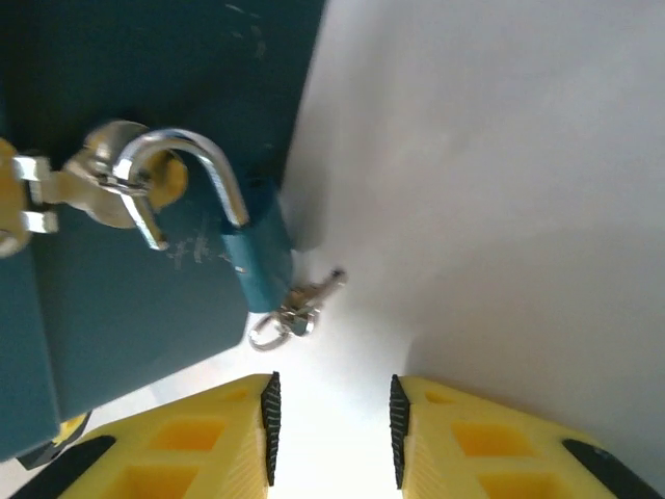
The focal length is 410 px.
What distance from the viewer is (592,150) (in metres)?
0.060

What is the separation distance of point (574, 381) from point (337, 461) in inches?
3.21

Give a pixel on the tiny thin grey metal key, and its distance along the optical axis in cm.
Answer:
[298,306], 11.0 cm

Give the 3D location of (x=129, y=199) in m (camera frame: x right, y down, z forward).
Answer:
(-0.036, -0.009, 0.073)

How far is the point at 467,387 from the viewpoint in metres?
0.086

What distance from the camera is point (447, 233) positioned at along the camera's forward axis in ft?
0.268

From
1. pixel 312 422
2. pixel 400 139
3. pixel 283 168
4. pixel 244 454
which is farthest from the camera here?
pixel 312 422

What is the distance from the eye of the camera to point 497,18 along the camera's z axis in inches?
2.58

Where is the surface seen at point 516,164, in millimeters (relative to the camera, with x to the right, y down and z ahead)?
(32, -14, 69)

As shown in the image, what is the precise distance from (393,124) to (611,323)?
2.09 inches

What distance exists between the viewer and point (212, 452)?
62mm

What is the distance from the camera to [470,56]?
0.070 metres

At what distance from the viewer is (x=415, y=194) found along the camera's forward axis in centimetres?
8.5

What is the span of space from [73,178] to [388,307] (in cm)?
6.9

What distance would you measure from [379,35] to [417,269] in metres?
0.049

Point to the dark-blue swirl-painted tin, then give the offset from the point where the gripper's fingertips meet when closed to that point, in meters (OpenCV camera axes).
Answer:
[125,311], offset (-0.051, -0.019, 0.005)

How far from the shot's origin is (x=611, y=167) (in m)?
0.059

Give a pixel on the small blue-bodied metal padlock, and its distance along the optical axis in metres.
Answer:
(255, 259), 0.094 metres

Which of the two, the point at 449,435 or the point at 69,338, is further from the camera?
the point at 69,338
